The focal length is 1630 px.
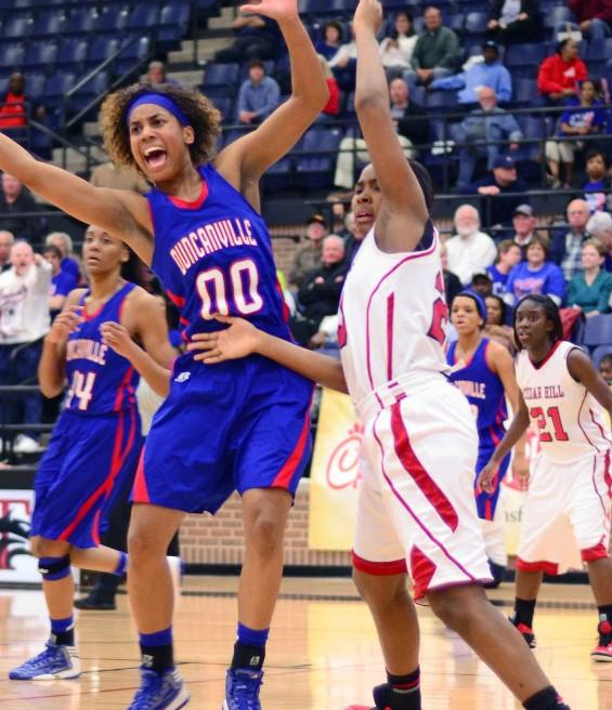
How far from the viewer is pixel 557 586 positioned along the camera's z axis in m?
13.4

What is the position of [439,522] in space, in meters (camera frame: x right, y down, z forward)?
(0.35, 0.44, 4.28)

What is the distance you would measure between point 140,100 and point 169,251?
0.53 metres

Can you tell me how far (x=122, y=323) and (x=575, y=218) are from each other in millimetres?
7508

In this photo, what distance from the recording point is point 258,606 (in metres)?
4.77

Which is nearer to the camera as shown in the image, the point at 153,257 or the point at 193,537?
the point at 153,257

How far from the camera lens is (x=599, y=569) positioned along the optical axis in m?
8.18

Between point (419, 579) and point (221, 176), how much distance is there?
1515mm

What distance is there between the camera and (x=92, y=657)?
25.4ft

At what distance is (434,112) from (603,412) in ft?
19.0

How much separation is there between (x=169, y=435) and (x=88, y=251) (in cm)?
259

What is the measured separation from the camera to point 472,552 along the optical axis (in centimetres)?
429

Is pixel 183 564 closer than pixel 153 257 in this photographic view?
No

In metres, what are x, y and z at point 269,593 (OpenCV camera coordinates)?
(-0.11, 0.70, 4.78)

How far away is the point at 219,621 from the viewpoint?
31.8 feet

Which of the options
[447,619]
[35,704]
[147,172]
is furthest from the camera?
[35,704]

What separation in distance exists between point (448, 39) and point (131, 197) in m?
13.0

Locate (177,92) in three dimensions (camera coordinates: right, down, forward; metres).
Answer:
(-0.41, -0.83, 5.15)

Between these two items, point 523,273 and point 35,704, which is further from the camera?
point 523,273

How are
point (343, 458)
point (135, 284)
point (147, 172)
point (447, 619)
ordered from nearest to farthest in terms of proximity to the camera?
1. point (447, 619)
2. point (147, 172)
3. point (135, 284)
4. point (343, 458)

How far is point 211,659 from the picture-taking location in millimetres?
7543

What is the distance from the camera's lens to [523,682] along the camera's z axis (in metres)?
4.19

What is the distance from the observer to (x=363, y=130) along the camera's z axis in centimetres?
455
